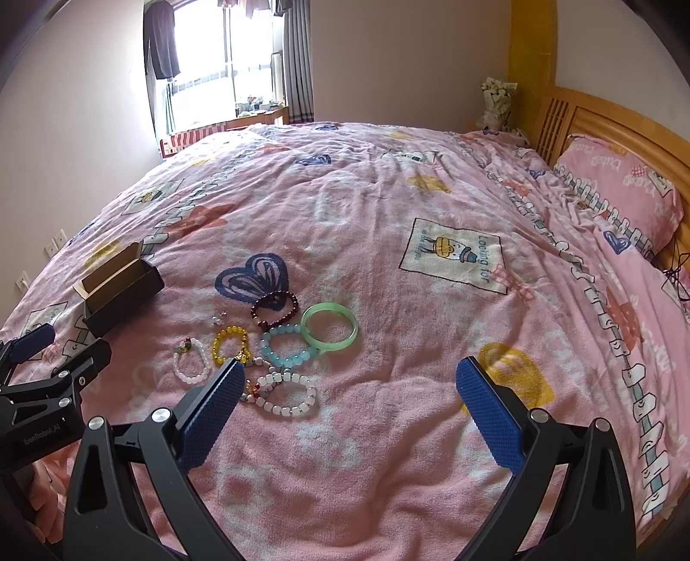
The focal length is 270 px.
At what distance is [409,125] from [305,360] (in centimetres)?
193.3

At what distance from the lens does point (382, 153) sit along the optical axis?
857mm

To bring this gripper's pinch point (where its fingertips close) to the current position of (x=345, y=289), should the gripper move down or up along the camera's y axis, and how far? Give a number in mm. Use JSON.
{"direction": "up", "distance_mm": 29}

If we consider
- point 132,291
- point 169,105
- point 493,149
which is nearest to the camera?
point 132,291

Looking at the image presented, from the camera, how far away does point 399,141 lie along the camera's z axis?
0.993 m

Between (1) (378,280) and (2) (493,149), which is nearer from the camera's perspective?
(1) (378,280)

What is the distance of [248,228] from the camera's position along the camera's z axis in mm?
480

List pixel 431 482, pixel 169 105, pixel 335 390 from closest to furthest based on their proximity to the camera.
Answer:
pixel 431 482 → pixel 335 390 → pixel 169 105

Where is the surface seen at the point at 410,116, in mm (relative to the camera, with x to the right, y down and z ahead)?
(461, -1234, 1623)

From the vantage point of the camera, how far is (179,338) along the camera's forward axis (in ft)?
1.027

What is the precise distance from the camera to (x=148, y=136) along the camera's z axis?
57.31 inches

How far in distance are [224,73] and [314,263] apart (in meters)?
2.917

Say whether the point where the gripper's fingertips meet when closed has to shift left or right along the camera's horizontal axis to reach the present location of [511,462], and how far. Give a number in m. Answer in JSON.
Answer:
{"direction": "right", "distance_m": 0.049}

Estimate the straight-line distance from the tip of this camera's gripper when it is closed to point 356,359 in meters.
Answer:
0.186

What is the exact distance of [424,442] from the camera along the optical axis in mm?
224

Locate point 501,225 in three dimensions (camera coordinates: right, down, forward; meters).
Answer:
(0.341, -0.133, 0.509)

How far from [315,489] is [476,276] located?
373 millimetres

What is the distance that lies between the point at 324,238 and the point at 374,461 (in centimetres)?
35.8

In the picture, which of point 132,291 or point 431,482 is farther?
point 132,291

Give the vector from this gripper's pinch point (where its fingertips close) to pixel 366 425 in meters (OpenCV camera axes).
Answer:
(0.018, 0.105, 0.111)

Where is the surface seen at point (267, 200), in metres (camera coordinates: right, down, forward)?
(-0.188, -0.197, 0.579)

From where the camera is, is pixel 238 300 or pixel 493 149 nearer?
pixel 238 300

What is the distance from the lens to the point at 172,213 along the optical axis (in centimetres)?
54.6

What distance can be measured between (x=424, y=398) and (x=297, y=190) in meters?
0.549

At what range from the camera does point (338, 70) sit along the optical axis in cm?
147.0

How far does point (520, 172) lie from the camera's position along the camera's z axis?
0.833 meters

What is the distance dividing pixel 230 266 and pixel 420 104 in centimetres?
185.9
